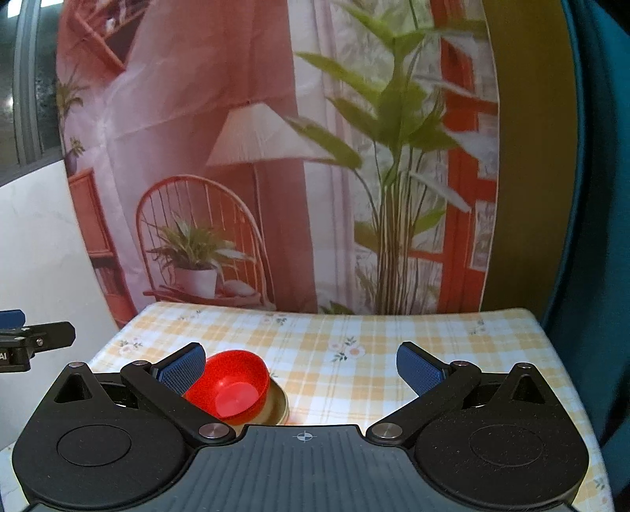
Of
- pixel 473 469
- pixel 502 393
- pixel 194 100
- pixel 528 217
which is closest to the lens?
pixel 473 469

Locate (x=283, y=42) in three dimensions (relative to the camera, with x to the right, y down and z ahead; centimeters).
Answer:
(-4.0, -46.5, 45.2)

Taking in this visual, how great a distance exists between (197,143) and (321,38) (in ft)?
1.191

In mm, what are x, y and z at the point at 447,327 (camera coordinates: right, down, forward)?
(294, 106, 540)

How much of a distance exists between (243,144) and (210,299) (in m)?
0.441

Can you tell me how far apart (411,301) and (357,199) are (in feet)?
0.860

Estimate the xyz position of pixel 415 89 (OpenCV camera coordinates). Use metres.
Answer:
(0.210, -0.345, 0.439)

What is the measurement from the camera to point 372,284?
66.1 centimetres

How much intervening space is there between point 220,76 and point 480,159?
565mm

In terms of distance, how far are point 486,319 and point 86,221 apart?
1229 mm

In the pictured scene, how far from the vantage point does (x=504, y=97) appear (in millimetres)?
389

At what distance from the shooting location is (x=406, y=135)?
49.0 cm

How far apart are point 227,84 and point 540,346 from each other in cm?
83.5

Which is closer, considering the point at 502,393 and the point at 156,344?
the point at 502,393

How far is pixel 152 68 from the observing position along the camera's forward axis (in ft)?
1.739

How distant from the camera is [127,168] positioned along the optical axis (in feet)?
2.249

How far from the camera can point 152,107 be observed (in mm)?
583

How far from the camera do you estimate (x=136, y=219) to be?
2.492 feet

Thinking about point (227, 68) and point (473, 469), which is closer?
point (473, 469)

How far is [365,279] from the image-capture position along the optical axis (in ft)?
2.168

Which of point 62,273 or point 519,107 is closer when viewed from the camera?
point 519,107

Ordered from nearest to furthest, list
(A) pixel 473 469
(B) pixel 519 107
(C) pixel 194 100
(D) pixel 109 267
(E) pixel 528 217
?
1. (A) pixel 473 469
2. (B) pixel 519 107
3. (E) pixel 528 217
4. (C) pixel 194 100
5. (D) pixel 109 267

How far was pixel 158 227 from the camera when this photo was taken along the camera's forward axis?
74.9cm
